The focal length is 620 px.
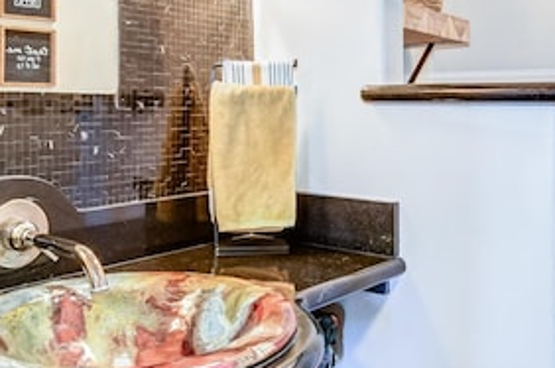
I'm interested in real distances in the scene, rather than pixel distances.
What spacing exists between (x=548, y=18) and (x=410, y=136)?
1074mm

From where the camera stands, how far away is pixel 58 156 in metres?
1.21

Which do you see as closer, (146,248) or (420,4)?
(146,248)

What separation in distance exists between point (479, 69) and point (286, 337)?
5.61 feet

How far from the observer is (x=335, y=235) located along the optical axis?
150 centimetres

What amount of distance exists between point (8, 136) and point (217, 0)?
0.60 m

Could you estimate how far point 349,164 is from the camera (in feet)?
4.85

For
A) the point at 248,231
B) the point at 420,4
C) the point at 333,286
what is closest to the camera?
the point at 333,286

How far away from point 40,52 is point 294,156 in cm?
56

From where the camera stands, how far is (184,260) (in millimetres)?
1355

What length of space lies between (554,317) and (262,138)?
685 mm

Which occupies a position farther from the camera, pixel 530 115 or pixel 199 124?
pixel 199 124

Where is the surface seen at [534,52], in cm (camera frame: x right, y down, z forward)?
(92, -47, 212)

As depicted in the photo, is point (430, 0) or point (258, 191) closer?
point (258, 191)

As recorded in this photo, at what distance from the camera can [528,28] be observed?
2.12m

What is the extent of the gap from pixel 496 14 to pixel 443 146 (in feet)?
3.64

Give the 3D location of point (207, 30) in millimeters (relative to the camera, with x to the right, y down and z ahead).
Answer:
(-167, -371, 1466)

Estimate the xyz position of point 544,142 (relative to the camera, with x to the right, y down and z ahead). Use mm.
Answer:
(525, -83, 1194)

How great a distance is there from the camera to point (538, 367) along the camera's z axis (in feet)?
4.12

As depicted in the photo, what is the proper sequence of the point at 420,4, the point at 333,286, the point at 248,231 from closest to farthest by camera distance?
the point at 333,286 → the point at 248,231 → the point at 420,4

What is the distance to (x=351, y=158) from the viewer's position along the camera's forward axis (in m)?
1.47

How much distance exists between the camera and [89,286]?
104 cm

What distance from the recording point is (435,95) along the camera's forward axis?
1.30 m
